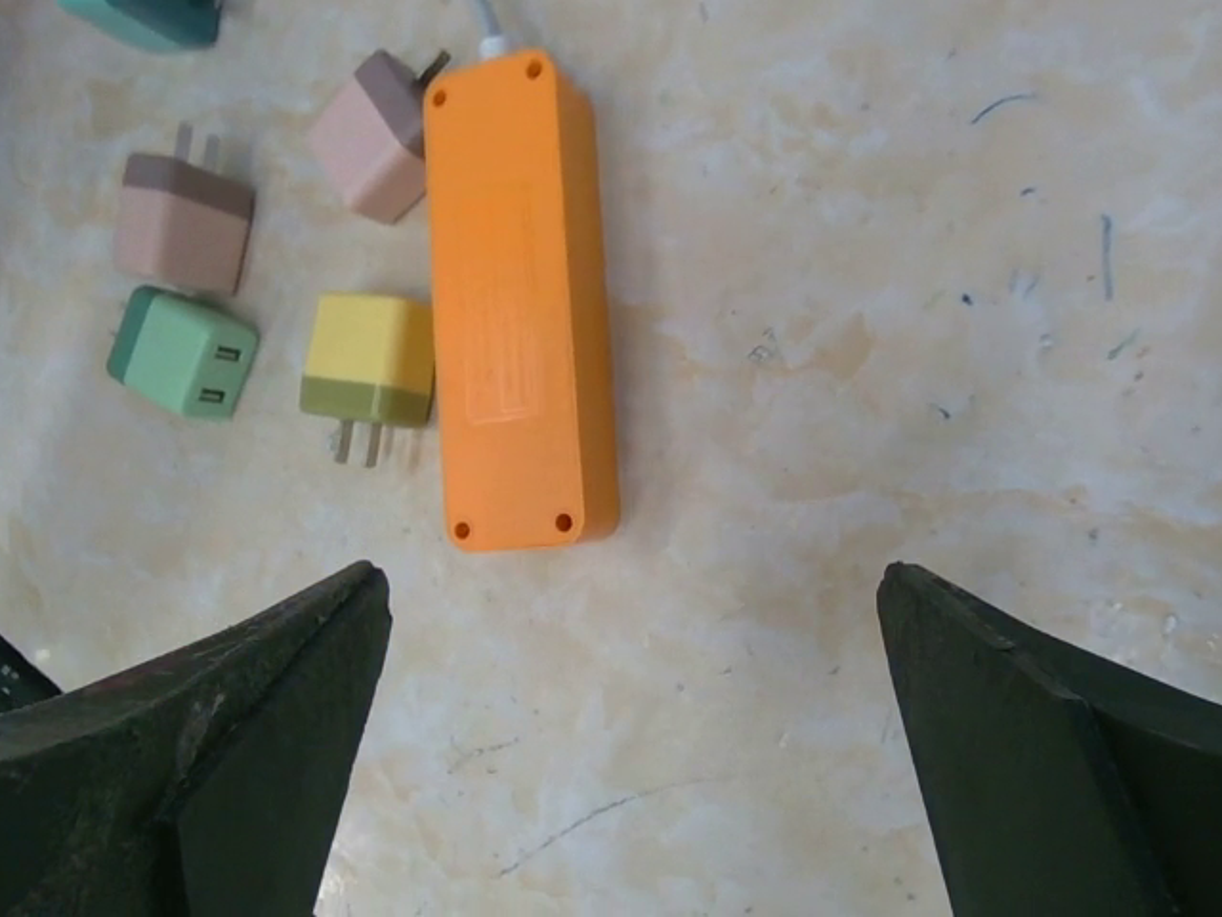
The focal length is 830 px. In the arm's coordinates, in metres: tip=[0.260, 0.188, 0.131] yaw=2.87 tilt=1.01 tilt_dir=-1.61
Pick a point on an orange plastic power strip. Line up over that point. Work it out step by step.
Orange plastic power strip: at (510, 148)
Where the gripper would land: (770, 565)
Offset right in the image ≈ -0.076 m
Offset up in the image ≈ 0.131 m
Image right, in the arm's axes = (cos(yaw), sin(yaw)) = (cos(2.87), sin(2.87)) = (-0.963, 0.268)
Image up, in the arm's axes = (-sin(yaw), cos(yaw)) = (-0.268, -0.963)
Move = offset right * image right + offset up * image up = -0.076 * (-0.963, 0.268) + 0.131 * (-0.268, -0.963) = (0.038, -0.147) m
Goal = tip + move = (0.260, 0.188) + (0.038, -0.147) = (0.298, 0.041) m
Distance to move = sqrt(0.038^2 + (-0.147)^2) = 0.152 m
Lined up to begin with (within 0.02 m)? 0.152 >= 0.02, so no
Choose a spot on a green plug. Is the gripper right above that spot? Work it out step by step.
Green plug: at (186, 348)
Where the gripper would land: (770, 565)
Offset right in the image ≈ -0.220 m
Offset up in the image ≈ 0.079 m
Image right, in the arm's axes = (cos(yaw), sin(yaw)) = (cos(2.87), sin(2.87)) = (-0.963, 0.268)
Image up, in the arm's axes = (-sin(yaw), cos(yaw)) = (-0.268, -0.963)
Move = offset right * image right + offset up * image up = -0.220 * (-0.963, 0.268) + 0.079 * (-0.268, -0.963) = (0.191, -0.135) m
Goal = tip + move = (0.260, 0.188) + (0.191, -0.135) = (0.451, 0.053) m
Distance to move = sqrt(0.191^2 + (-0.135)^2) = 0.234 m
Lined up (within 0.02 m)? 0.234 >= 0.02, so no
